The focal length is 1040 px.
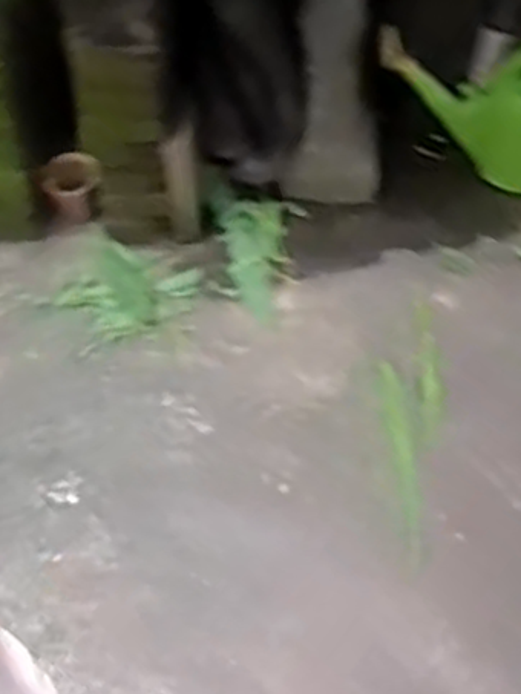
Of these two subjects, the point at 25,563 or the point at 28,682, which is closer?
the point at 28,682

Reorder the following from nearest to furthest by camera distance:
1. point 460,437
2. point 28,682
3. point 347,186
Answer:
1. point 28,682
2. point 460,437
3. point 347,186

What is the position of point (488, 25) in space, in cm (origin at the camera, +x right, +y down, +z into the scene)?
(40.4, -57.2, 184.2)

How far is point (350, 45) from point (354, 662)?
35.82 inches

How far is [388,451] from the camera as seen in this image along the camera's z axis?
151.3 cm

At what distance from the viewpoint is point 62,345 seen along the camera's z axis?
63.87 inches

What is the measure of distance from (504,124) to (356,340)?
0.423 m

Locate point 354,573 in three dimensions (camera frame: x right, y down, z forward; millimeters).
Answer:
(124, 298, 1410)

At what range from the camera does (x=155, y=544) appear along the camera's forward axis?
1441mm

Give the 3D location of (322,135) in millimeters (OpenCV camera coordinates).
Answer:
(102, -349, 1706)

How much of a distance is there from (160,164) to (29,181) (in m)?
0.211

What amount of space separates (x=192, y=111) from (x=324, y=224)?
0.295 metres

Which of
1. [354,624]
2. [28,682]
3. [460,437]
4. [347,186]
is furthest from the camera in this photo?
[347,186]

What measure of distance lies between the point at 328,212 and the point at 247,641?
73.5 cm

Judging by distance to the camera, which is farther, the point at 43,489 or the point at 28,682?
the point at 43,489

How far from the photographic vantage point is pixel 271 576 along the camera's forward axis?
4.650 feet

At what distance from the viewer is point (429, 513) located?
145.7cm

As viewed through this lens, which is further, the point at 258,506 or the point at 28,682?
the point at 258,506

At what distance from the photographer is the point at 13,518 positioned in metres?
1.461

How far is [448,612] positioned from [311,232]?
0.663 metres

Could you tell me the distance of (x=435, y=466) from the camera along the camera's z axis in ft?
4.935

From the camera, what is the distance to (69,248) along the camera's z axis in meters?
1.712

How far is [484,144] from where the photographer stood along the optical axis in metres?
1.706
